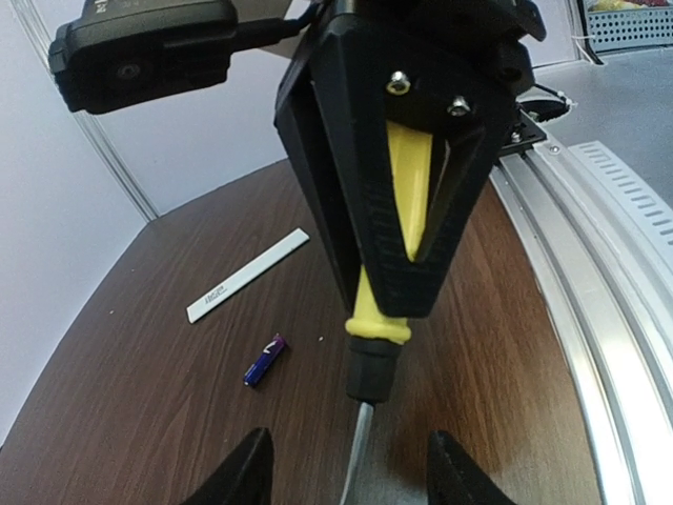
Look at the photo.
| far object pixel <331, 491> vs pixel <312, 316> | pixel <312, 316> |
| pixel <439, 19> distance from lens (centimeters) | 8.3 |
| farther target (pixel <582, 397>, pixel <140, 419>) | pixel <140, 419> |
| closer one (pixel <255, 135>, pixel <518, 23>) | pixel <518, 23> |
